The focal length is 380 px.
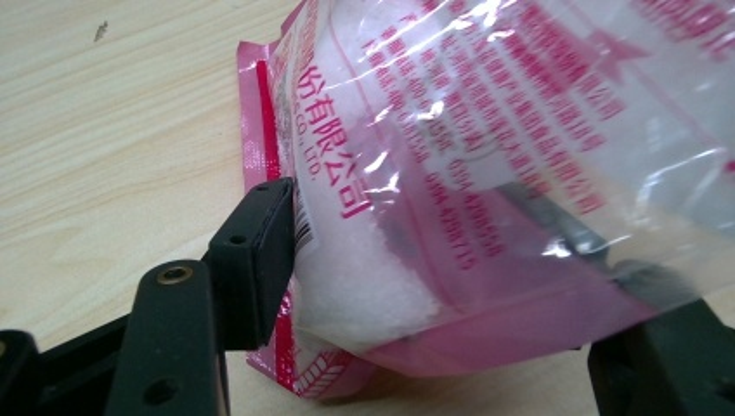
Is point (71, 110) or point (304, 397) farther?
point (71, 110)

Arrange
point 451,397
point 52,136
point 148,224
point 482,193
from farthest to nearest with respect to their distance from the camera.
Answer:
point 52,136, point 148,224, point 451,397, point 482,193

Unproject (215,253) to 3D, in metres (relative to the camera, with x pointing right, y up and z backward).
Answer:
(-0.029, -0.009, -0.073)

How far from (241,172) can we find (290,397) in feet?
0.29

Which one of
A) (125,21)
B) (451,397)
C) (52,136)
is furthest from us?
(125,21)

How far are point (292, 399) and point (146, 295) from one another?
0.07m

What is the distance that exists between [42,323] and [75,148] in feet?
0.26

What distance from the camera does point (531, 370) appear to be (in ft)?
0.36

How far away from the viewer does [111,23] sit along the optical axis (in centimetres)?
21.1

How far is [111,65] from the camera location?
195 mm

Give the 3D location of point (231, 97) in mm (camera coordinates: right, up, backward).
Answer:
(-63, 51, -173)

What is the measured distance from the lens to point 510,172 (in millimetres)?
62

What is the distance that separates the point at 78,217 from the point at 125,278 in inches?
1.56

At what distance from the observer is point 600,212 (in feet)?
0.18

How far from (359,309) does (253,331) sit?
2.2cm

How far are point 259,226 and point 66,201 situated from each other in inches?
5.20

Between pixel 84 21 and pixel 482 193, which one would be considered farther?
pixel 84 21

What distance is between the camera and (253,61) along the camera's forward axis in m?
0.17

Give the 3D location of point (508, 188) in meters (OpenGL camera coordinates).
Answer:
(0.023, 0.003, -0.062)

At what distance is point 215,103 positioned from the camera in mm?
173

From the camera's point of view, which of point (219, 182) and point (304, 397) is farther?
point (219, 182)

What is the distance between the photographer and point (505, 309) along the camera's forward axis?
60 millimetres

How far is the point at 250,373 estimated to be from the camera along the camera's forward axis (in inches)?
4.65
